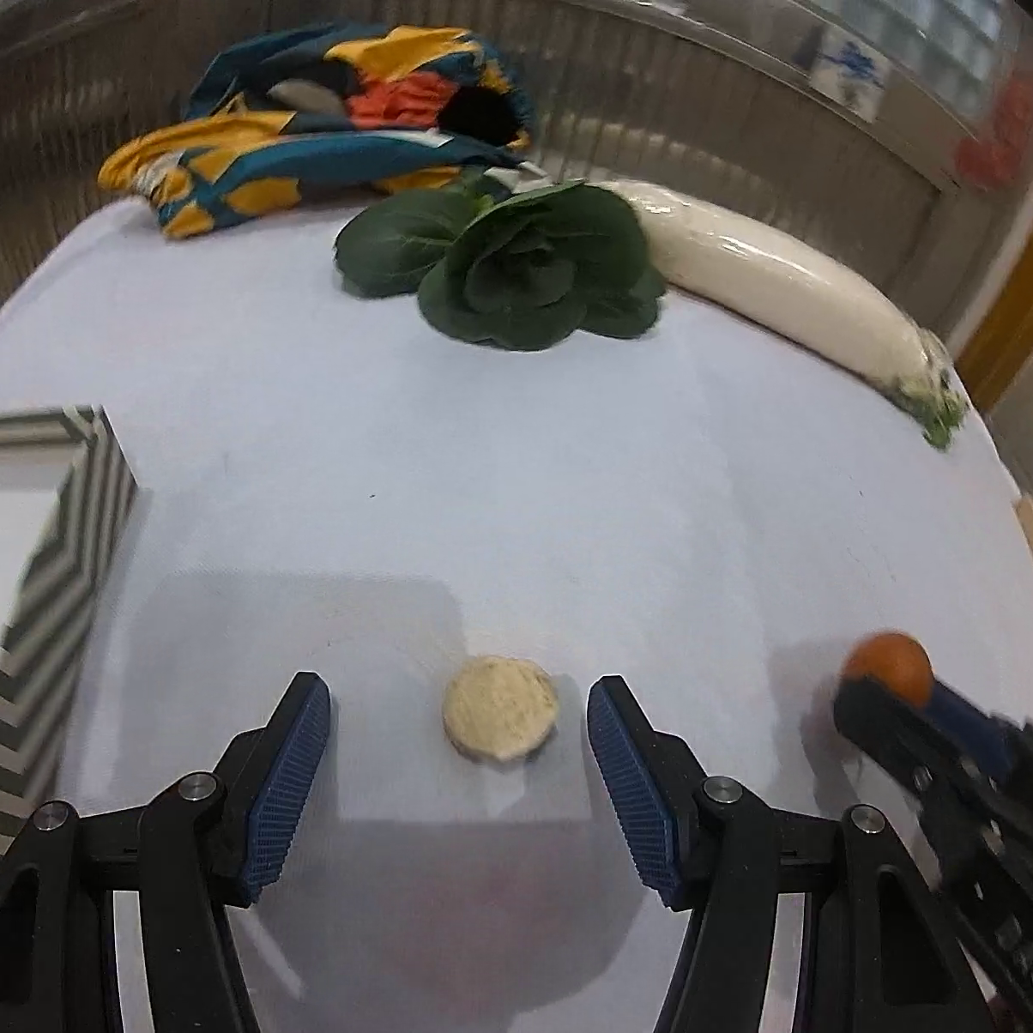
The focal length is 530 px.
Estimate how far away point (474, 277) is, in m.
0.212
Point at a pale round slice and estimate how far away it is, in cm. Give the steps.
Location: (498, 709)
Opposite edges: (441, 702), (558, 718)
Span in the image = sqrt((558 - 441)**2 + (718 - 702)**2) = 118 px
Actual span ~ 2.7 cm
Distance from the camera = focal length * actual span / span in the image = 530 * 2.7 / 118 = 12.1 cm
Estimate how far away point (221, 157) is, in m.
0.232
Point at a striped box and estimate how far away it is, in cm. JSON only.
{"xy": [58, 566], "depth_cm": 10.8}
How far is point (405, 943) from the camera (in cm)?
9.7
